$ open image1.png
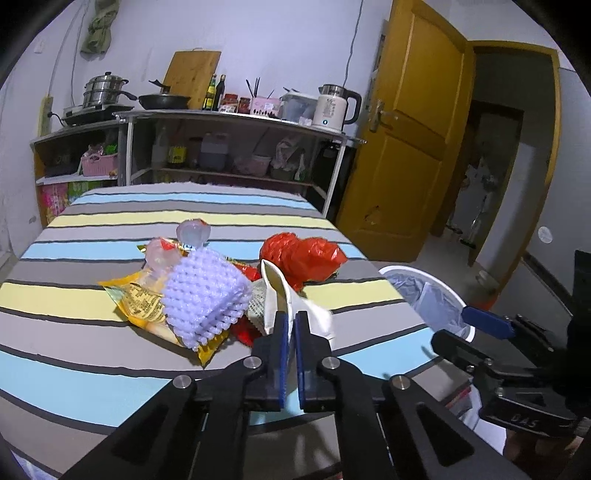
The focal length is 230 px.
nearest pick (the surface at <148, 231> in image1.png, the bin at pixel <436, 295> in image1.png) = surface at <148, 231> in image1.png
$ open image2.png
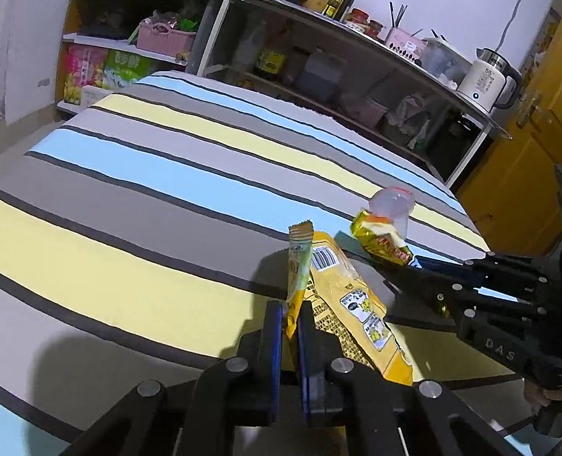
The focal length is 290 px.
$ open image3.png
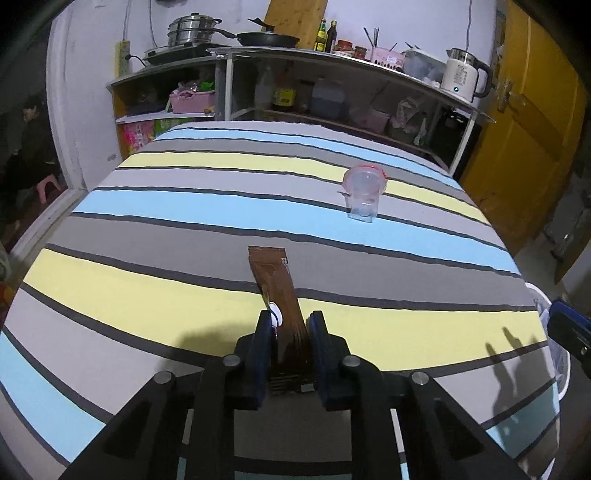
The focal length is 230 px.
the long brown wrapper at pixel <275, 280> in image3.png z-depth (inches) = 5.3
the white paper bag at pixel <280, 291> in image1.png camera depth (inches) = 5.6
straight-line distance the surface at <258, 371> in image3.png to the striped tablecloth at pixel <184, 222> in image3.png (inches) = 5.8
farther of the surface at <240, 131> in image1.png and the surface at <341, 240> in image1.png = surface at <240, 131> in image1.png
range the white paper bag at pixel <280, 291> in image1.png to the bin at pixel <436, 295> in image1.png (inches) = 18.6
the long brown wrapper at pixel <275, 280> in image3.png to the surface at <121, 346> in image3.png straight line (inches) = 4.1
